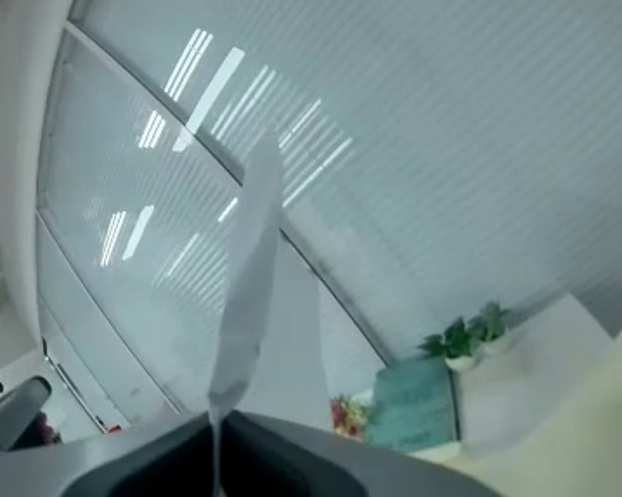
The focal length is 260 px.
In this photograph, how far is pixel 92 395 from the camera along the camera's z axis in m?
1.691

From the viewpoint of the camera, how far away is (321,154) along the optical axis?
542 millimetres

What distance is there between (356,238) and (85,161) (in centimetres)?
100.9

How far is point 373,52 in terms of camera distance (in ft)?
1.475

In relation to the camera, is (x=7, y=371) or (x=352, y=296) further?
(x=7, y=371)

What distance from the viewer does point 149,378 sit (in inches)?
41.66

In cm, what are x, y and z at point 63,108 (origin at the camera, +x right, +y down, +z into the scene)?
(-95.4, -63.7, 70.6)

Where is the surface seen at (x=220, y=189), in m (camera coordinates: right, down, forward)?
(-0.218, -0.153, 0.627)

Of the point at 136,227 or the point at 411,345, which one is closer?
the point at 411,345

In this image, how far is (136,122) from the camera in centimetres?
63.3

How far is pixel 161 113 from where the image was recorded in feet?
1.968

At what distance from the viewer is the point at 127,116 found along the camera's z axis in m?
0.635

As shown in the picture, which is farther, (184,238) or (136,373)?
(136,373)

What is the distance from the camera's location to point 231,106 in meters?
0.559

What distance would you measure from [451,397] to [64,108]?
150.5 cm

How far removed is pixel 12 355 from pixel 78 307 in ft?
8.642

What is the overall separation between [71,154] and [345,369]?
129.0 centimetres

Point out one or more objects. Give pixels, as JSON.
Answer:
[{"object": "paper", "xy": [250, 271]}]
